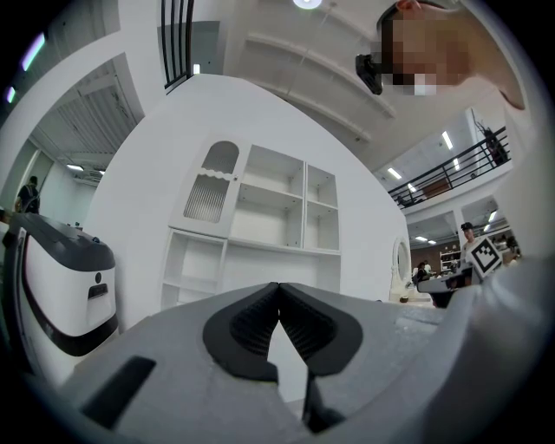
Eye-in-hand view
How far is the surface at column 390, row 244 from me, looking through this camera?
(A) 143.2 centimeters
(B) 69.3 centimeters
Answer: (A) 143.2 centimeters
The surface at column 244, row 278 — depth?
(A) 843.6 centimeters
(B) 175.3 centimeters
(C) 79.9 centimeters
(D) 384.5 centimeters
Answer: (C) 79.9 centimeters
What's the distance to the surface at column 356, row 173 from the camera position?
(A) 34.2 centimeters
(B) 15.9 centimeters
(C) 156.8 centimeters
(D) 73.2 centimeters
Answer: (C) 156.8 centimeters
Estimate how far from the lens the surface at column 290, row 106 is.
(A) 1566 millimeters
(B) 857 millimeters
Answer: (A) 1566 millimeters
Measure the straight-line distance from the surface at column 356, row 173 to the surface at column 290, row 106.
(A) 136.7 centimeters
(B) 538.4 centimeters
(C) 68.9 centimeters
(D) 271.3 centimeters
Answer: (A) 136.7 centimeters
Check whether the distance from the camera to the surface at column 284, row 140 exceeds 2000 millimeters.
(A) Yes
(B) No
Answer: (B) No
